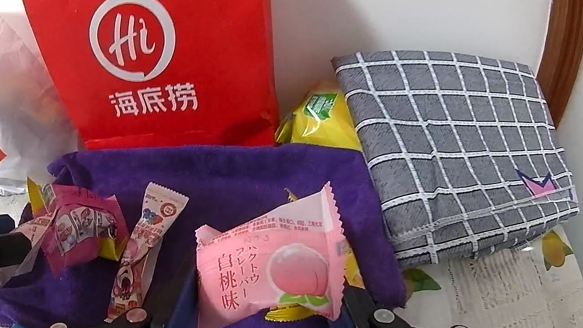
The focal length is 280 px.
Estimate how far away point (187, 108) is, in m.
0.237
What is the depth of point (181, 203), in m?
0.231
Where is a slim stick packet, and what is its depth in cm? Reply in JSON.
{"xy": [143, 242], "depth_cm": 20.0}
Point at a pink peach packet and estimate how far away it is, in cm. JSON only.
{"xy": [268, 260], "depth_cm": 9.2}
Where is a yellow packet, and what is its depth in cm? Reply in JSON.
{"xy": [322, 116], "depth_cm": 26.0}
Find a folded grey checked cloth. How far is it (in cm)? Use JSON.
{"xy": [456, 143], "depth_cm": 22.5}
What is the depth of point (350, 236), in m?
0.191
